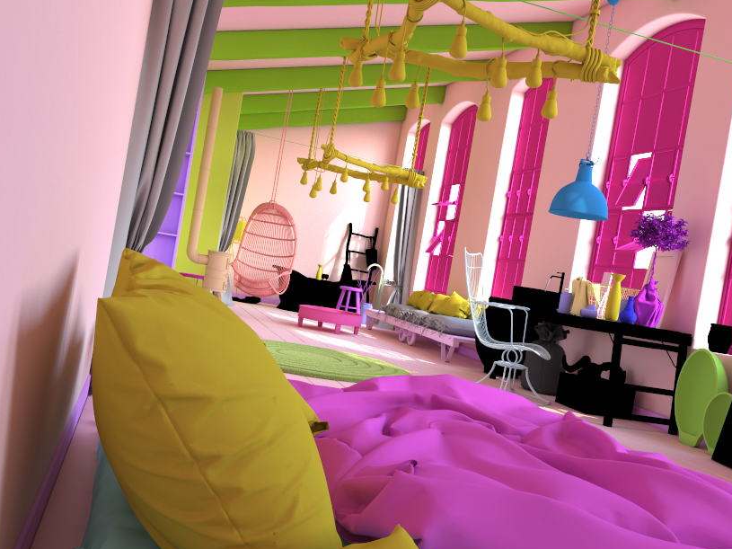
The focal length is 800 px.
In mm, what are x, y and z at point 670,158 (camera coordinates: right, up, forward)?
(2827, 1076, 7465)

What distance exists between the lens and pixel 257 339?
5.95 ft

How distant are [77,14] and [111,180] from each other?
1.99 m

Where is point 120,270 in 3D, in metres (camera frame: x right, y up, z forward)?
(-0.64, 0.01, 2.06)

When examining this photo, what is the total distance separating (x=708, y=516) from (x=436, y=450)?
764mm

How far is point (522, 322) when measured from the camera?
8504 mm

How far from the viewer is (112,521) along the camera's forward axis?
183 cm

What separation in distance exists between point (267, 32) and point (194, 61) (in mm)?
3953

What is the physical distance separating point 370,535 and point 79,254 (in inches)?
46.5

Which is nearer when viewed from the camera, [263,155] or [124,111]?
[124,111]

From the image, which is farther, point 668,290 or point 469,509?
point 668,290

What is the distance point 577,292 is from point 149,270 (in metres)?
5.98

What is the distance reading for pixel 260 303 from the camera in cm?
1447

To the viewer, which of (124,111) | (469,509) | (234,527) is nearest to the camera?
(234,527)

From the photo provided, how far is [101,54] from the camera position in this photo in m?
2.01

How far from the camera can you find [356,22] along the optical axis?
331 inches

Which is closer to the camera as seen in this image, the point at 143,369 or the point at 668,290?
the point at 143,369

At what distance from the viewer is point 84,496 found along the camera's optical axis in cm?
257

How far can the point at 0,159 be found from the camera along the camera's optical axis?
0.95m

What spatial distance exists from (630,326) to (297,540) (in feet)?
17.1

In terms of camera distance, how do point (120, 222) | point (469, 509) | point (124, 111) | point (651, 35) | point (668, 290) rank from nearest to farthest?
point (469, 509), point (124, 111), point (120, 222), point (668, 290), point (651, 35)

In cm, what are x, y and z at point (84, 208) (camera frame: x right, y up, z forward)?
(-80, 19, 224)

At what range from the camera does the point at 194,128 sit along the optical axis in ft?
29.5
